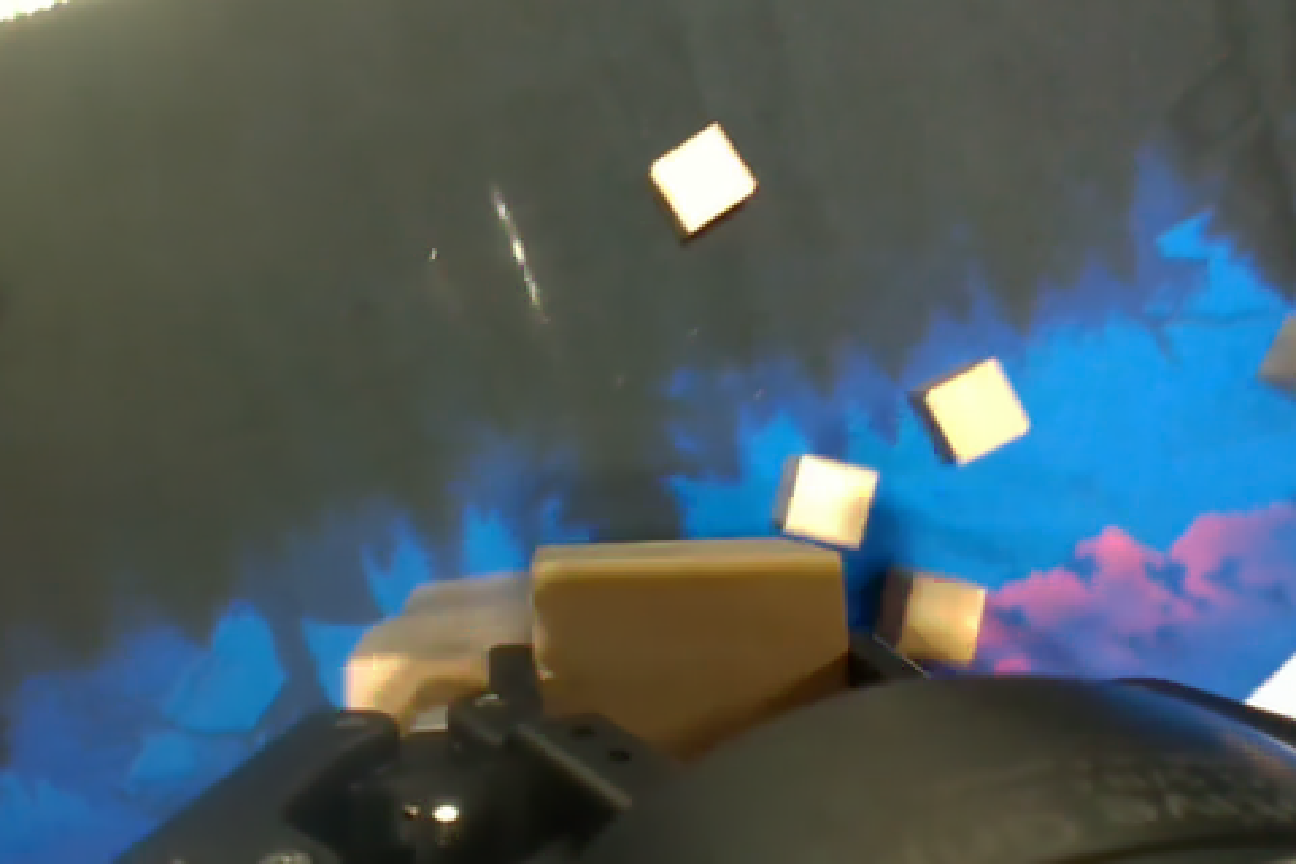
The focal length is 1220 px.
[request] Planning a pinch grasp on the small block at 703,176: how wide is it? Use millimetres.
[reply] 32 mm
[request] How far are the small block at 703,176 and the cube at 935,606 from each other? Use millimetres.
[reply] 191 mm
